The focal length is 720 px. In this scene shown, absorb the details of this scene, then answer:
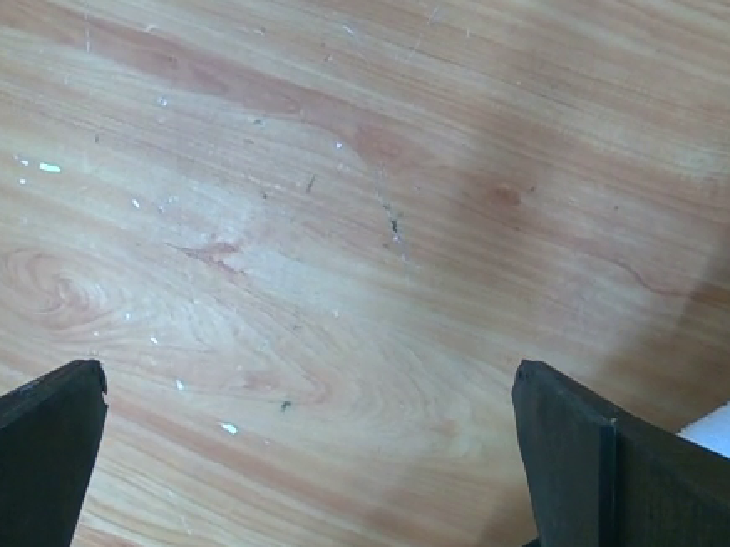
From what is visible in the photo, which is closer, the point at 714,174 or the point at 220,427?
the point at 714,174

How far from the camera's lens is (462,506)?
28.0 centimetres

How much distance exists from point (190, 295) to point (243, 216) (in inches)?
1.51

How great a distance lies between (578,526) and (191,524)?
222mm

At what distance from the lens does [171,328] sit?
0.28 metres

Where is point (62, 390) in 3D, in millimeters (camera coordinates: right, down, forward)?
(-54, 21, 125)

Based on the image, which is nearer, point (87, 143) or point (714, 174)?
point (714, 174)

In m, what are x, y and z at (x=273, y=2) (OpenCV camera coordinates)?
(-0.033, -0.097, 0.258)

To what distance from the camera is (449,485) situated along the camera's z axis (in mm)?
279

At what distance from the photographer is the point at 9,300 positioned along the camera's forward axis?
291mm

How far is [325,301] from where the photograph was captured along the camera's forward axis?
0.899 ft

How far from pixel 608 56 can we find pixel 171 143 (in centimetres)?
16.0

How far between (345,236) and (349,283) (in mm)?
18

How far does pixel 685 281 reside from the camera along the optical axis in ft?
0.84

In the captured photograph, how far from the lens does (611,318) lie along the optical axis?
261 millimetres

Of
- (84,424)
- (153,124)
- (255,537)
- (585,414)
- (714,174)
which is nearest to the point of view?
(585,414)

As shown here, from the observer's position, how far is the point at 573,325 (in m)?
0.26

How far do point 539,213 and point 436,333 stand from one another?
5.8 cm

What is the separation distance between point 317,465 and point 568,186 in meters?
0.14

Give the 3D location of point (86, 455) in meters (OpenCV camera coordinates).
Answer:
(-0.054, 0.035, 0.137)

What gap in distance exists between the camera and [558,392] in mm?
125

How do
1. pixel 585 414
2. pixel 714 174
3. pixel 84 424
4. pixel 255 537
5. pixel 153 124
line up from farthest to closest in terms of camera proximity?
1. pixel 255 537
2. pixel 153 124
3. pixel 714 174
4. pixel 84 424
5. pixel 585 414

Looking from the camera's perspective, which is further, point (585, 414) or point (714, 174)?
point (714, 174)
